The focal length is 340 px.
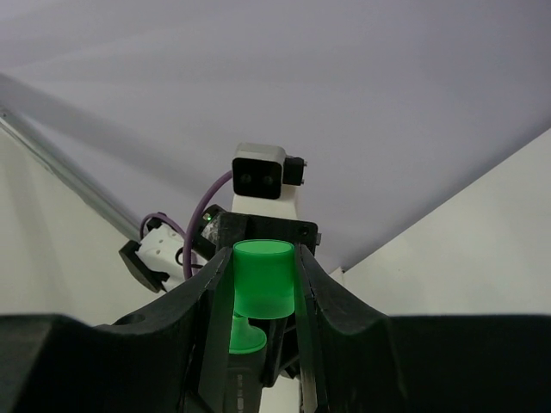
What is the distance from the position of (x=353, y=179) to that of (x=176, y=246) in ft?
1.300

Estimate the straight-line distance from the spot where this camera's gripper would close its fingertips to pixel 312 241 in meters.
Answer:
0.124

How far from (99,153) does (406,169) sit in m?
0.655

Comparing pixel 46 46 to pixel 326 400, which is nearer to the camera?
pixel 326 400

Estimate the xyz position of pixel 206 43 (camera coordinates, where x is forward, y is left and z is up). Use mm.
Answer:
(616, 129, 302)

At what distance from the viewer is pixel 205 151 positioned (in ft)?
2.310

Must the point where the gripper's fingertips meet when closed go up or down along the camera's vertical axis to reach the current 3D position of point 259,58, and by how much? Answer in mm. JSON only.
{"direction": "up", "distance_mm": 294}

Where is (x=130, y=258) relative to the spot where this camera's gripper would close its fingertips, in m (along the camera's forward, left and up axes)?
(0.367, 0.218, -0.057)

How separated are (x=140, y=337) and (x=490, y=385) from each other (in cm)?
3.8

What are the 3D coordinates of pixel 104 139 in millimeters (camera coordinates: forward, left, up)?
(720, 368, 147)

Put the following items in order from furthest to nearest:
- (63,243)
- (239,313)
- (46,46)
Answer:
(63,243)
(46,46)
(239,313)

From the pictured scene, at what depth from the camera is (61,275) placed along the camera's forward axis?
888 millimetres

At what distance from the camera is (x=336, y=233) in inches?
30.58

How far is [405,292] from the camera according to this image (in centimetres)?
57.7

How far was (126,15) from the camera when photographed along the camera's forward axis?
0.605 metres

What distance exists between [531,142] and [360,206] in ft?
1.087

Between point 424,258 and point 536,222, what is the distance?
7.02 inches

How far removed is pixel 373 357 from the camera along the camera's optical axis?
0.113 ft

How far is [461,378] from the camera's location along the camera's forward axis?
3.0 centimetres

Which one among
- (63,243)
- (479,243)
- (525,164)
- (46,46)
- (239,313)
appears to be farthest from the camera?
(63,243)

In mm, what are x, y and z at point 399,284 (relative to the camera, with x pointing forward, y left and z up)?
(605, -218, -135)

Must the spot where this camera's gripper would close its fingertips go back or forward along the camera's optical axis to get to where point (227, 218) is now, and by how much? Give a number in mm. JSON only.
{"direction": "forward", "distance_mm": 117}

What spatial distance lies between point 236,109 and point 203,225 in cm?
37.1

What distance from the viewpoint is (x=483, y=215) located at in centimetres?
56.8

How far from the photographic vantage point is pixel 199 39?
24.14 inches

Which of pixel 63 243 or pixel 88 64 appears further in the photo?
pixel 63 243

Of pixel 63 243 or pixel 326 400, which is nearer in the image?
pixel 326 400
